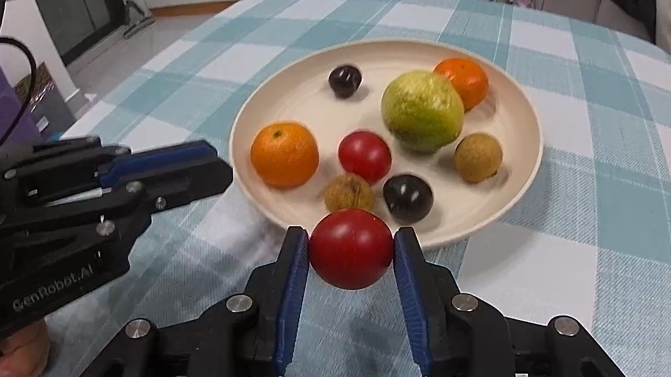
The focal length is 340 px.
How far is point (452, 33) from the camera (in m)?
0.333
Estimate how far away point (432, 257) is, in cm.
16.3
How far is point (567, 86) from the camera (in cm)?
25.0
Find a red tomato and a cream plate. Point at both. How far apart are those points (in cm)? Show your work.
Red tomato: at (350, 246), depth ≈ 11.0 cm
Cream plate: at (298, 92), depth ≈ 26.4 cm
Offset across the image ≈ 8.8 cm
Depth offset = 26.4 - 11.0 = 15.4 cm
Straight-line distance = √(offset across the image² + depth offset²) = √(8.8² + 15.4²) = 17.7 cm
